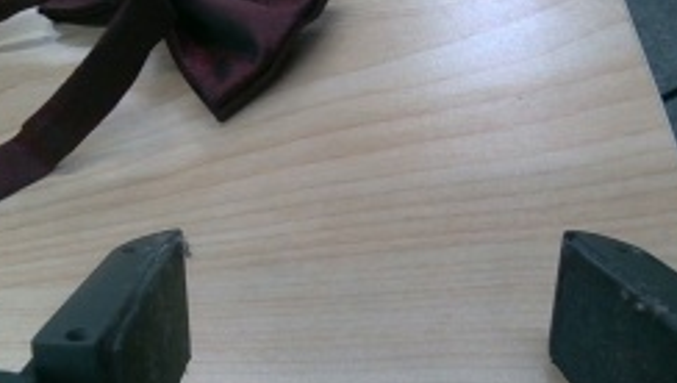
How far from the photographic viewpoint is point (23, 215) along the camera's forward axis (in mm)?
169

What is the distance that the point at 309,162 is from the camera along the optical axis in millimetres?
155

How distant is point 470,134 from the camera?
0.487ft

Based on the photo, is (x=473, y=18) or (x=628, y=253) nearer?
(x=628, y=253)

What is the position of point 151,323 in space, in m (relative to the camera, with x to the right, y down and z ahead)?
(-0.025, 0.018, 0.080)

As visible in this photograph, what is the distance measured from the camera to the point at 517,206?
13.2cm

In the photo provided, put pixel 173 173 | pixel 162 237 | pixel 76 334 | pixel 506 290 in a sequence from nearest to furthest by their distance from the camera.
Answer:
pixel 76 334 → pixel 162 237 → pixel 506 290 → pixel 173 173

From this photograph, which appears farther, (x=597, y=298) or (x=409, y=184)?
(x=409, y=184)

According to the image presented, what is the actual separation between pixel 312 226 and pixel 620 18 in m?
0.098

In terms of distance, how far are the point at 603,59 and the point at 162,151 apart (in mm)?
119

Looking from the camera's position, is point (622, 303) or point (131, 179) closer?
point (622, 303)

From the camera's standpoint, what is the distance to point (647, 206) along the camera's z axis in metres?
0.125

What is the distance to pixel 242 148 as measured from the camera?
164 millimetres

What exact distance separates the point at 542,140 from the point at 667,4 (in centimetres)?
117.8

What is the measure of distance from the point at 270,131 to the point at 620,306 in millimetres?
109

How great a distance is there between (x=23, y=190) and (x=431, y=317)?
12.8 centimetres

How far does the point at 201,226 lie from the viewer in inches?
5.90

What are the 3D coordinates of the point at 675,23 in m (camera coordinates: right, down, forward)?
(0.593, -0.294, 1.097)

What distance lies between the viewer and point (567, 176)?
0.439 ft

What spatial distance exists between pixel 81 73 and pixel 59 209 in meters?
0.038

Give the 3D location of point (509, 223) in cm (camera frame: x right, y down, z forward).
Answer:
(3.6, 0.7, 13.0)

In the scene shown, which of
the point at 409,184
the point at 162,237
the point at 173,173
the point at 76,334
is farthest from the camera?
the point at 173,173

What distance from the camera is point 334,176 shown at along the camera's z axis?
0.150 metres
